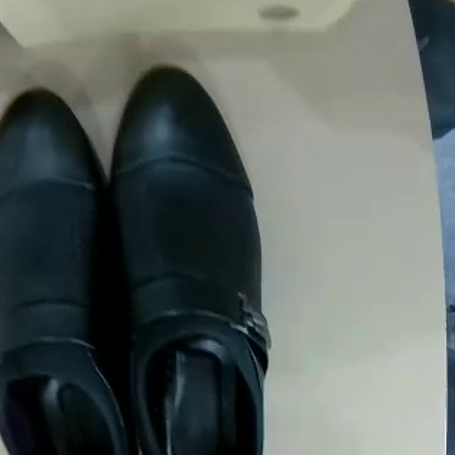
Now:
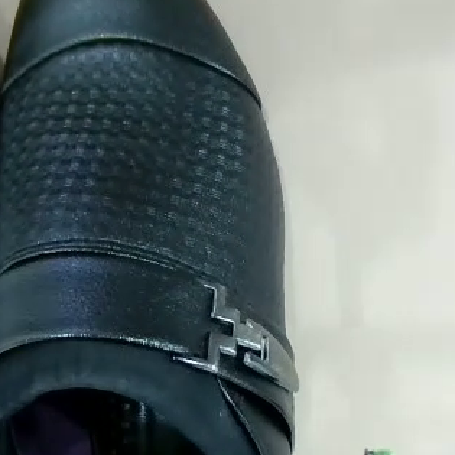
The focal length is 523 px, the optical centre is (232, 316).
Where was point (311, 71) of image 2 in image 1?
[277, 176]
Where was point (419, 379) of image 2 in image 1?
[324, 354]
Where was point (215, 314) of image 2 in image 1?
[244, 308]
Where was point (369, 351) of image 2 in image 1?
[296, 336]
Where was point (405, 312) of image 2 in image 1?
[318, 315]
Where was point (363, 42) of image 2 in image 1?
[308, 160]
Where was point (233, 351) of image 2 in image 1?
[252, 325]
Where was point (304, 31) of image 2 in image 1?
[276, 151]
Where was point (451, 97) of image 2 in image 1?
[354, 195]
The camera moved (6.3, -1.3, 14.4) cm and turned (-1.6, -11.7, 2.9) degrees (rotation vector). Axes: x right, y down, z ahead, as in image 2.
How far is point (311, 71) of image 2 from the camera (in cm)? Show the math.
Match in image 1: (277, 176)
Lens distortion: too large to triangulate
Depth ≈ 18.2 cm
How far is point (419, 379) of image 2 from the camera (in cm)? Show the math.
Match in image 1: (324, 354)
Lens distortion: too large to triangulate
Depth ≈ 19.9 cm
